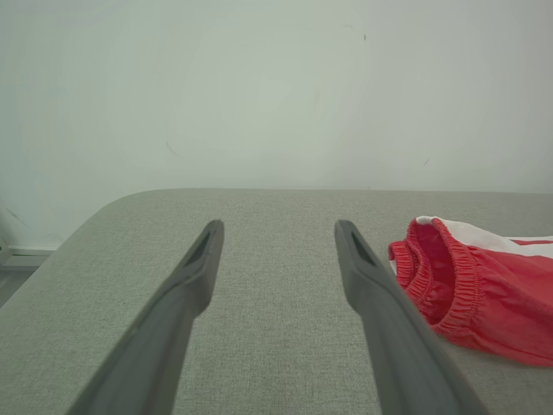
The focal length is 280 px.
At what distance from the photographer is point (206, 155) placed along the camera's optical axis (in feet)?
2.01

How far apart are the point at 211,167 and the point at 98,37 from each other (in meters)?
0.31

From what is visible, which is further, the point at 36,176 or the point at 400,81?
the point at 36,176

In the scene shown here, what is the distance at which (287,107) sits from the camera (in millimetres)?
570

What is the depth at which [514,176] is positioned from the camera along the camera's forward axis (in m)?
0.64

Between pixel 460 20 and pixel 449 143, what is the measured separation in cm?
23.1

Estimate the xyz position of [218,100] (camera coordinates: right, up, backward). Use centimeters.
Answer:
(-11.7, 21.5, -56.2)

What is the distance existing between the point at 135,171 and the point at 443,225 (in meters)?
0.61

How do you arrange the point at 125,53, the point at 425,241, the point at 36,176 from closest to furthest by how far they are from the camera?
the point at 425,241, the point at 125,53, the point at 36,176

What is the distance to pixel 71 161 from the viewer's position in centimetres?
61.6

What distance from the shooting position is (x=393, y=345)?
0.06 meters

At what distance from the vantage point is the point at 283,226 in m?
0.37

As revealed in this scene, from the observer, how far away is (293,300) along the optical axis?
0.27 meters

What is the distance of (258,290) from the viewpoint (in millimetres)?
278

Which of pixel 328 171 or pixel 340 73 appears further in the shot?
pixel 328 171

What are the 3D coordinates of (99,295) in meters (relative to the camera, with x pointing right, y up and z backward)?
(-0.183, -0.091, -0.280)

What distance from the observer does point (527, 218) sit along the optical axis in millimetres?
406

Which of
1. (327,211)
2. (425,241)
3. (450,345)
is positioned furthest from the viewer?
(327,211)

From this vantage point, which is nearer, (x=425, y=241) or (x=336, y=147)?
(x=425, y=241)

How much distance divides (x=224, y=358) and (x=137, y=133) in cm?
52.7

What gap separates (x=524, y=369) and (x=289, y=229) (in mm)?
262

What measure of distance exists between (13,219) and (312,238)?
0.80 metres

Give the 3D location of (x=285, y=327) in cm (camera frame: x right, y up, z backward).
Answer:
(0.8, -10.7, -24.4)
